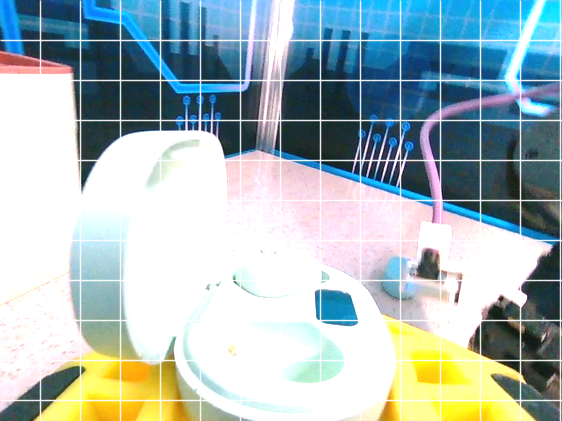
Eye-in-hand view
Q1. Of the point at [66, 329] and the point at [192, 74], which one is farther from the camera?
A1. The point at [192, 74], it's more distant.

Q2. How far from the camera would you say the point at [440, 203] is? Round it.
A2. About 25 centimetres.

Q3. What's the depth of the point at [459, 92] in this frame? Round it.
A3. Roughly 66 centimetres from the viewpoint.

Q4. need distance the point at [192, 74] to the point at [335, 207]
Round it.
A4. approx 38 centimetres

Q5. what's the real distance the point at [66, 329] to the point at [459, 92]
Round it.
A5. Close to 73 centimetres.

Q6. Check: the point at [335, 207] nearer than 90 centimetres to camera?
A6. yes

